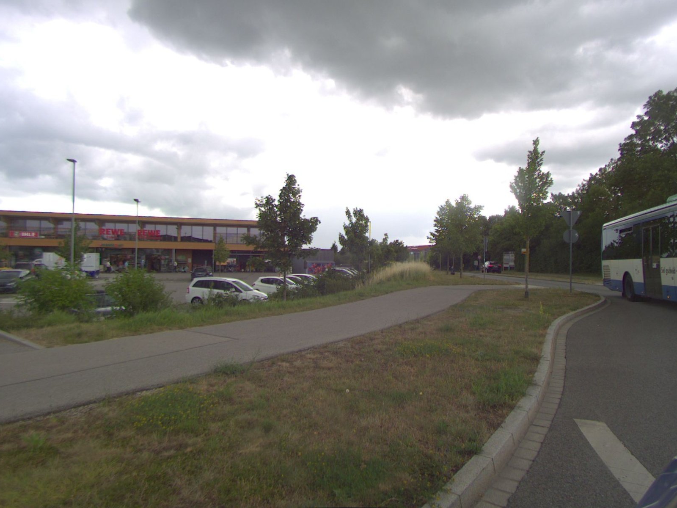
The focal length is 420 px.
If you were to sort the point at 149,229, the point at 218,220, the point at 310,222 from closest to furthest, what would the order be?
the point at 310,222, the point at 149,229, the point at 218,220

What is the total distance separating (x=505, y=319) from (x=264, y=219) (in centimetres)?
1165

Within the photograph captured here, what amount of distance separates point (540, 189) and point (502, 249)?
68.9m

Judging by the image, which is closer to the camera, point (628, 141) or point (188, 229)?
point (628, 141)

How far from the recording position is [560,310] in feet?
33.3

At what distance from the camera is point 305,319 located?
9.18 meters

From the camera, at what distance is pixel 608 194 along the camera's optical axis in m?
48.0

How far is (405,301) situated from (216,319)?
6014mm

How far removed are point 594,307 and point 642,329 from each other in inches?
147

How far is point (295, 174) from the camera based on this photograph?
1883 cm

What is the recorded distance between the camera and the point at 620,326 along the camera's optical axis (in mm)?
8674

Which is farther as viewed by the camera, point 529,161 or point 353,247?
point 353,247

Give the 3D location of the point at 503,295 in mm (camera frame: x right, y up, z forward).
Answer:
(6125, -1468, 15406)

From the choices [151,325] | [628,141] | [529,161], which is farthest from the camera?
[628,141]

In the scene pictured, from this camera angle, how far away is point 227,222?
221 ft

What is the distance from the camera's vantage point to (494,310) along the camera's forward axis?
1063cm

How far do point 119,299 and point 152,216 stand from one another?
5802cm

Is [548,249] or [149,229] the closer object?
[548,249]

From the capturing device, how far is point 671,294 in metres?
11.5

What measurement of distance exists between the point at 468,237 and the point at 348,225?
9608 mm

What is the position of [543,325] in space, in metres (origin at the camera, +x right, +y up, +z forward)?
(4.01, -1.34, 8.10)

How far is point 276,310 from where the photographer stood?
35.3 feet

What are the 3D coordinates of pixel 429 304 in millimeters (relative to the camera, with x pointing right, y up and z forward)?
(2653, -1398, 12151)
